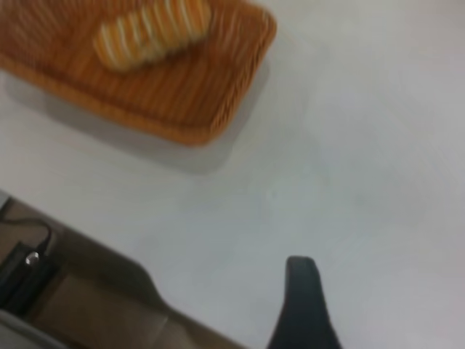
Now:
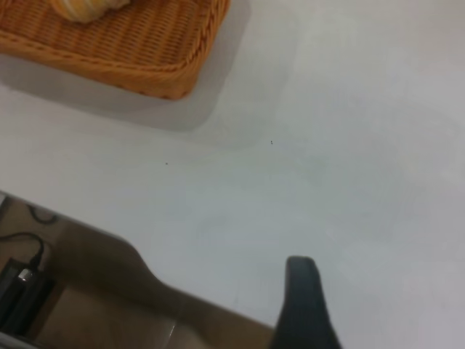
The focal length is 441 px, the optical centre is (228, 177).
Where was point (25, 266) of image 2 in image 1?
[32, 250]
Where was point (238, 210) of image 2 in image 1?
[238, 251]
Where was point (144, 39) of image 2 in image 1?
[173, 92]
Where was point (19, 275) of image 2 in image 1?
[26, 259]
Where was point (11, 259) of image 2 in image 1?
[20, 242]
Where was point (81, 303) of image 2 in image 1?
[80, 291]
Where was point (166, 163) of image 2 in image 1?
[182, 203]
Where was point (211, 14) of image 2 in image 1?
[236, 89]
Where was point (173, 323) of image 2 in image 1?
[165, 318]
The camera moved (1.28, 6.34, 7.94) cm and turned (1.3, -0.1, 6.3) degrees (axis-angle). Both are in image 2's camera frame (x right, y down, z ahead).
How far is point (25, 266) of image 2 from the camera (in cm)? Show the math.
Same point in image 1: (32, 250)
Lens distortion: small
With the camera's turn undone = (32, 250) rotated by (-1.3, 0.1, -6.3) degrees = (42, 281)
Parallax in x = 42 - 25 = 17 px
Pixels from centre = 42 - 228 = -186 px
Depth = (focal length × move right - pixels from centre × move ahead) / parallax = (441 × 1.28 - (-186) × 7.94) / 17 = (564.48 - (-1476.84)) / 17 = 2041.32 / 17 = 120.1 cm
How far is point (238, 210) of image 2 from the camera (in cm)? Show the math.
Same point in image 1: (238, 251)
Lens distortion: small
With the camera's turn undone = (238, 251) rotated by (-1.3, 0.1, -6.3) degrees = (247, 260)
Parallax in y = 260 - 210 = 50 px
Pixels from centre = 260 - 177 = 83 px
Depth = (focal length × move down - pixels from centre × move ahead) / parallax = (441 × 6.34 - 83 × 7.94) / 50 = (2795.94 - 659.02) / 50 = 2136.92 / 50 = 42.7 cm
